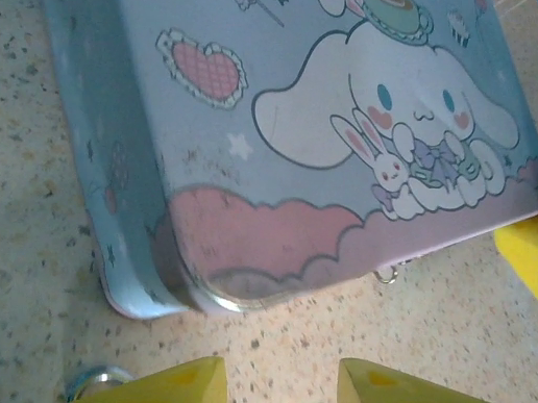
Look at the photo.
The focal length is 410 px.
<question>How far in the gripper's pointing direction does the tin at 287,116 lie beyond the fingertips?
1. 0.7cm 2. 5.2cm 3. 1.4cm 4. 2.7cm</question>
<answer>4</answer>
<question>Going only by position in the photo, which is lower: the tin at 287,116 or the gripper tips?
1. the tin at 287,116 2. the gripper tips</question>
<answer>2</answer>
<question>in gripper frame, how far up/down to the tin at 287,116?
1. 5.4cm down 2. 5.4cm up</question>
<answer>2</answer>
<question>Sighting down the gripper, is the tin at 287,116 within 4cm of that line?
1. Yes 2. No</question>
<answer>2</answer>
